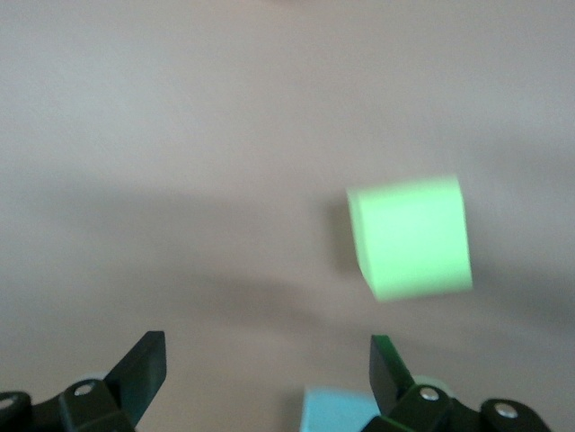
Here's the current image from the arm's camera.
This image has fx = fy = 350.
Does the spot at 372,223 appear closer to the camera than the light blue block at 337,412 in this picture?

yes

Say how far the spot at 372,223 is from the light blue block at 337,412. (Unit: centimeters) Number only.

17

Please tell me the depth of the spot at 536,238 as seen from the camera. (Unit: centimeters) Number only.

26

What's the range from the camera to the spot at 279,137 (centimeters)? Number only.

27

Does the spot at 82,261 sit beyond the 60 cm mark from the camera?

no

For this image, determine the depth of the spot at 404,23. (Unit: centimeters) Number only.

26

